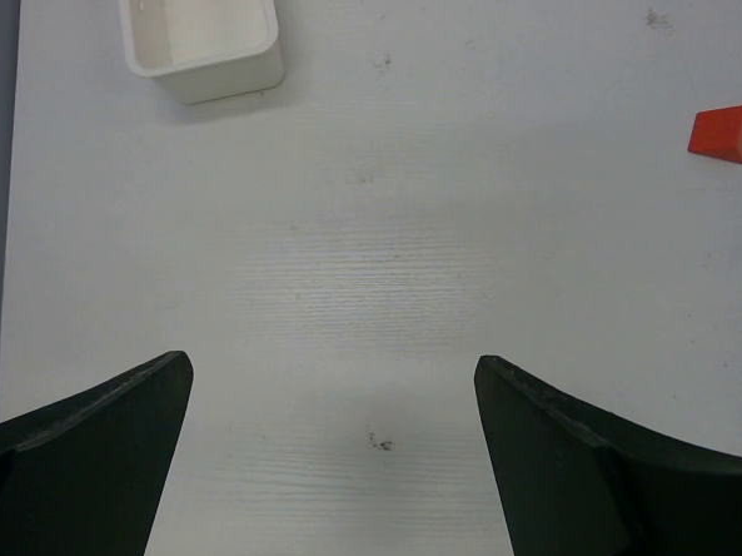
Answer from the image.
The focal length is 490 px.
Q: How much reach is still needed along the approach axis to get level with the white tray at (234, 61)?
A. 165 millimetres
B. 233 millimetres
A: B
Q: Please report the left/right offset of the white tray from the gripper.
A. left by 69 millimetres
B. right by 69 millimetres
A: A
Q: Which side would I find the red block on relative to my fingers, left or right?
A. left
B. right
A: B
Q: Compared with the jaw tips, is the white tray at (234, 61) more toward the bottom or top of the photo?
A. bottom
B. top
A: B
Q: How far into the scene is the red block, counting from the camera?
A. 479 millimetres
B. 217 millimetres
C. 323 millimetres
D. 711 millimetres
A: C
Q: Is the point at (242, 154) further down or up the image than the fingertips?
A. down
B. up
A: B
